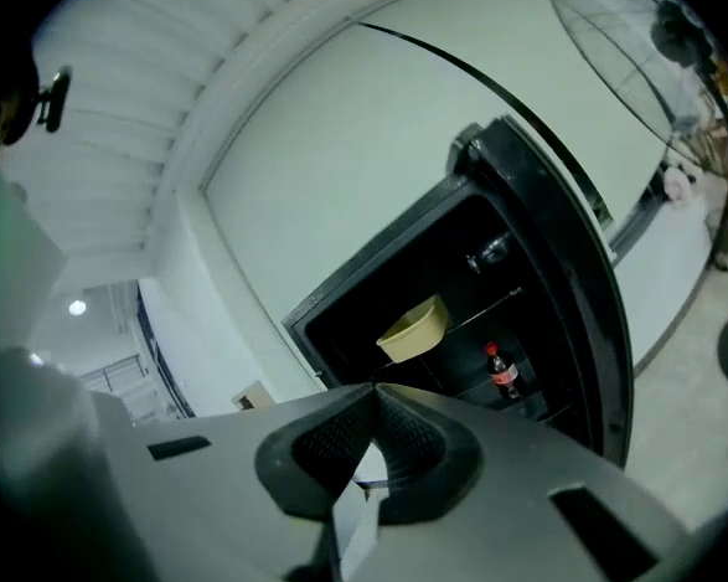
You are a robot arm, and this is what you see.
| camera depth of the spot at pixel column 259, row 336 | 103.2 centimetres |
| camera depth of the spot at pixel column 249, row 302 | 110.4 centimetres |
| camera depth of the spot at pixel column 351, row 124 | 73.1 centimetres |
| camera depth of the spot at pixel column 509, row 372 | 31.7 centimetres |
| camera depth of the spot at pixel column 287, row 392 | 95.5 centimetres |
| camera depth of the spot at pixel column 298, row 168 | 87.0 centimetres |
